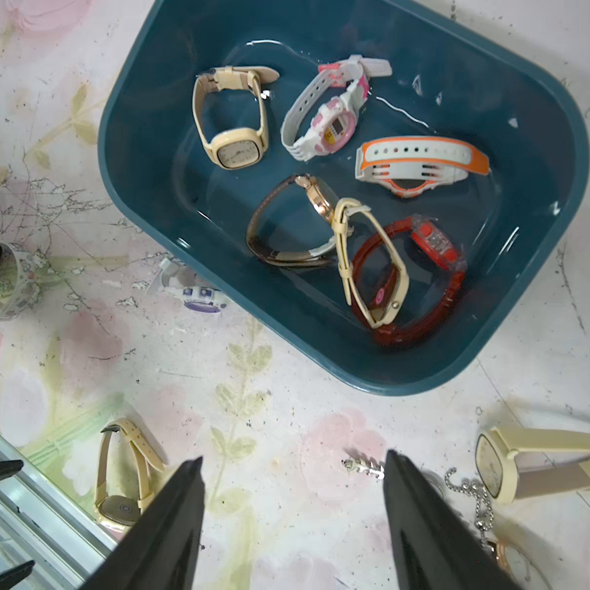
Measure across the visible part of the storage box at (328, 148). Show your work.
Physical size ≈ 24.3 cm
Edges: (144, 24), (529, 283)
Size in pixels = √((529 − 144)² + (283 − 24)²) = 464 px
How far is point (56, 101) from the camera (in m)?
0.289
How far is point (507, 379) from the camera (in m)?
0.212
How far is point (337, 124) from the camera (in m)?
0.210
